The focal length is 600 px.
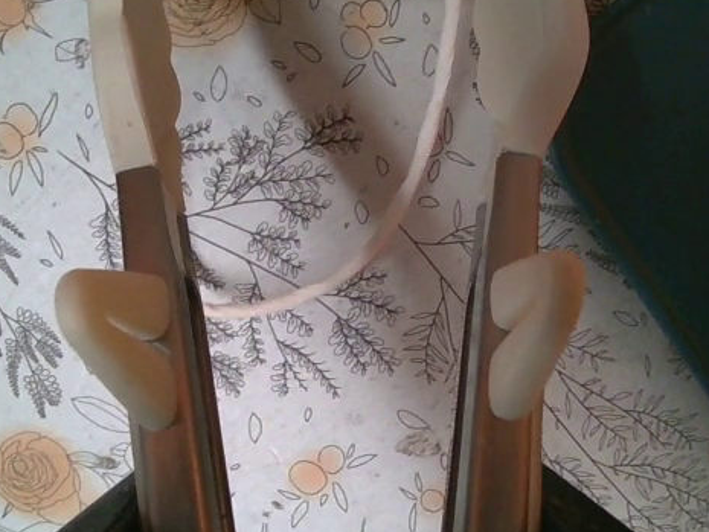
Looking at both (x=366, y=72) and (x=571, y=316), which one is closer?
(x=571, y=316)

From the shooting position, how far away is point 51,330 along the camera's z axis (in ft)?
0.581

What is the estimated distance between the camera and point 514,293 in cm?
7.7

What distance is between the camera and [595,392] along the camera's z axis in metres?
0.196

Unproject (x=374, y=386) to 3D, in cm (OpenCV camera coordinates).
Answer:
(0.6, 3.8, 18.9)

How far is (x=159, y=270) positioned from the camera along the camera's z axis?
8.3cm

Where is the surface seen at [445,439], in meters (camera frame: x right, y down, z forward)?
(0.030, 0.057, 0.193)

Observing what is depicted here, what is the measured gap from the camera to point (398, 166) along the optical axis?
18.2 cm

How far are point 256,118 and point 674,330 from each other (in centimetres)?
14.4

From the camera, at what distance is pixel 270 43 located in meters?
0.175

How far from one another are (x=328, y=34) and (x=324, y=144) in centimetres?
3.2

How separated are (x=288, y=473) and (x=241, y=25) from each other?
138 millimetres

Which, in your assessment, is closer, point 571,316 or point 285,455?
point 571,316

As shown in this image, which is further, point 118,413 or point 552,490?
point 118,413

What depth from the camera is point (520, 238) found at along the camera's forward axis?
86 millimetres

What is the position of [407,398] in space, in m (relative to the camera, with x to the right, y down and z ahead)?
(0.017, 0.043, 0.190)

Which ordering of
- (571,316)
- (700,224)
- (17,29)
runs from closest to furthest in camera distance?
(571,316), (17,29), (700,224)

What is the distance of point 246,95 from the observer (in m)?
0.175

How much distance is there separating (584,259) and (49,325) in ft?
0.551

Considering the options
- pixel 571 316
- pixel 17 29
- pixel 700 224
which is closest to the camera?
pixel 571 316

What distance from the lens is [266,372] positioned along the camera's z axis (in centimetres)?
18.5

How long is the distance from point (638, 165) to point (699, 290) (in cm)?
4.5

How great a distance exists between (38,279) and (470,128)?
0.454ft
